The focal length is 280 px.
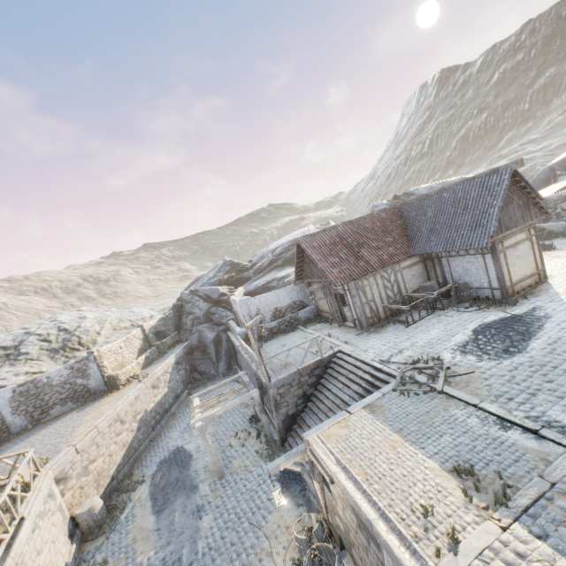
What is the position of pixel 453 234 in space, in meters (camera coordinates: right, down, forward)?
(8.59, -2.43, 14.27)

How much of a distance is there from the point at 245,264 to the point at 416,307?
25720 mm

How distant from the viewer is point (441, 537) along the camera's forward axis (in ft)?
17.0

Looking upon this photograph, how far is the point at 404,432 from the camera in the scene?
309 inches

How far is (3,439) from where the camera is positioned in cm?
1759

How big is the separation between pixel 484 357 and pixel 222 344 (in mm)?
20463

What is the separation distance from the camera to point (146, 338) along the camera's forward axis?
26.3m

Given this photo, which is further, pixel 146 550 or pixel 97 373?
pixel 97 373

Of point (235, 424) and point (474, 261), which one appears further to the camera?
point (235, 424)

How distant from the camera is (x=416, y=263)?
16.7m

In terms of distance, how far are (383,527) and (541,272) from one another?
14.8 metres

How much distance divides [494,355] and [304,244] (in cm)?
1057

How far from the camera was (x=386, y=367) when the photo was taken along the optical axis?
11.3 m

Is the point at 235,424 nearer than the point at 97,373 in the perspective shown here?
Yes

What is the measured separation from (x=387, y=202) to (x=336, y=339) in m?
25.2

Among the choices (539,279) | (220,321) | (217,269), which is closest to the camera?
(539,279)

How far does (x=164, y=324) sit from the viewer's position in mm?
29969

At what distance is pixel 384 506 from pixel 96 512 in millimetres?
13411

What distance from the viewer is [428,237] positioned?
15828 mm

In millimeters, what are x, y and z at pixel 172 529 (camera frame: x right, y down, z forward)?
(-4380, 9798, 11258)

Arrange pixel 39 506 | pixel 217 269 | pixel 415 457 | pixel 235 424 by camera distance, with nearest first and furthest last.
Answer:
pixel 415 457
pixel 39 506
pixel 235 424
pixel 217 269

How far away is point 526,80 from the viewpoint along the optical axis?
244 feet

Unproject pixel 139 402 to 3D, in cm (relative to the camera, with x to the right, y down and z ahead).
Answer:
(-940, 784, 1852)
